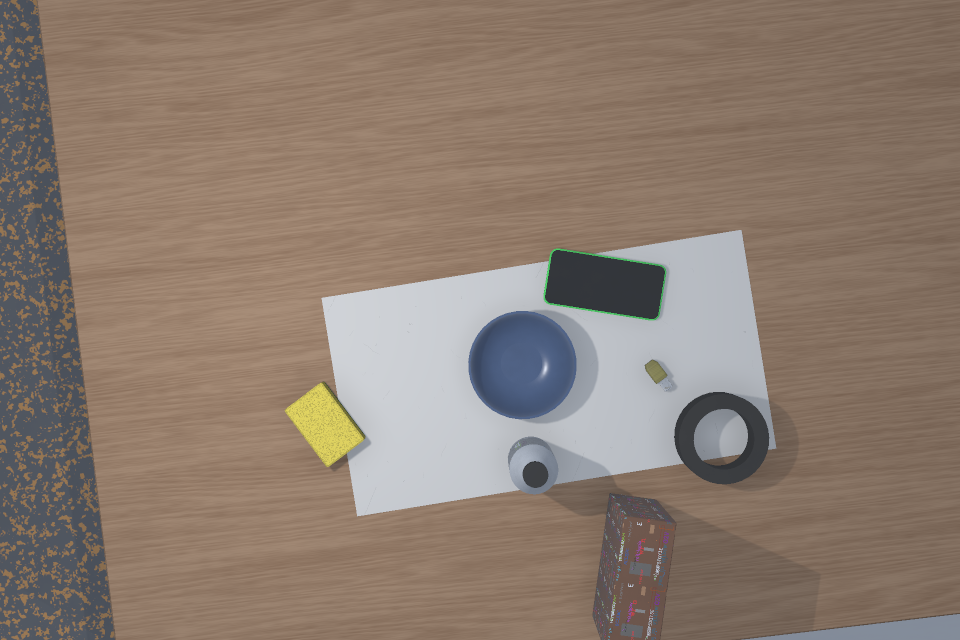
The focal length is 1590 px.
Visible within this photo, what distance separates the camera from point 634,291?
2.022 m

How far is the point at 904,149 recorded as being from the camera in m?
2.028

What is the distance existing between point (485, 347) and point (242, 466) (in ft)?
1.141

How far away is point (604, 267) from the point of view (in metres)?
2.021

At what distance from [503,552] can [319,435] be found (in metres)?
0.281

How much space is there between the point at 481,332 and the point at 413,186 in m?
0.211

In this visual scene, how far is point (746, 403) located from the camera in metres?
1.984

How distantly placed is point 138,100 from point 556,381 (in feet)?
2.110

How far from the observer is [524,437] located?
6.666 ft

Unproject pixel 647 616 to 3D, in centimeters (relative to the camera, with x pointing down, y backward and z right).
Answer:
(34.1, -182.5, 19.3)

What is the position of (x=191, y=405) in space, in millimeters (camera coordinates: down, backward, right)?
(110, -2033, -370)

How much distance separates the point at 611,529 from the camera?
194.5cm

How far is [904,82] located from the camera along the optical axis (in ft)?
6.649

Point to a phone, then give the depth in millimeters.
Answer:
(604,284), 2022 millimeters

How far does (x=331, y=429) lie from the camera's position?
1.995 m
